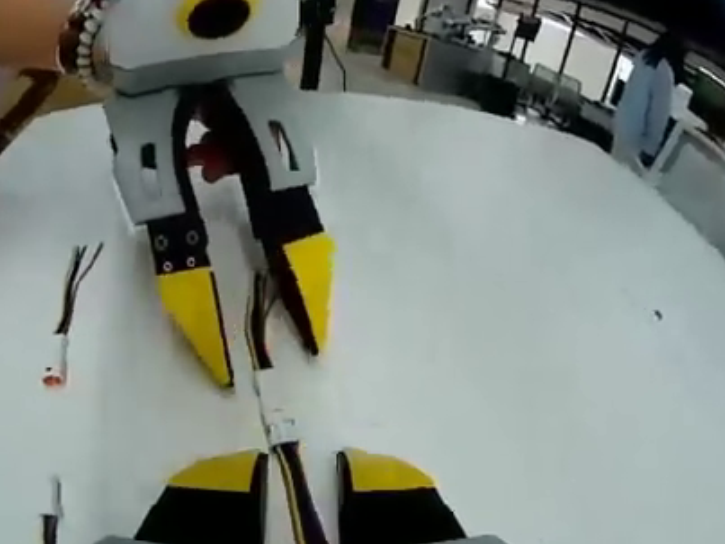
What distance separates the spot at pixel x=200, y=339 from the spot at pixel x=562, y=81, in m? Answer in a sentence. The straight-line distance between the spot at pixel x=200, y=339 and the spot at pixel x=562, y=81 is 5.782 m.
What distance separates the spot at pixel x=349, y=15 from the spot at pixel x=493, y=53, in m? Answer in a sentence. The straight-line distance between the spot at pixel x=349, y=15 and the spot at pixel x=493, y=53 is 2.175 m.
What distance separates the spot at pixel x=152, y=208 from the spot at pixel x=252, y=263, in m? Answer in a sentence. The straight-line distance between the spot at pixel x=152, y=208 and the spot at pixel x=252, y=263 is 0.084 m.
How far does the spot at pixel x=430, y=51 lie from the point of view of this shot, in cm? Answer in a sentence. Along the camera's viewing axis, the spot at pixel x=430, y=51 is 428.1 cm out.
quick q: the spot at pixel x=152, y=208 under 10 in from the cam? yes
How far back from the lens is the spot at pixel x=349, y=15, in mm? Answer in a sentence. Looking through the camera, the spot at pixel x=349, y=15 is about 4819 mm away.
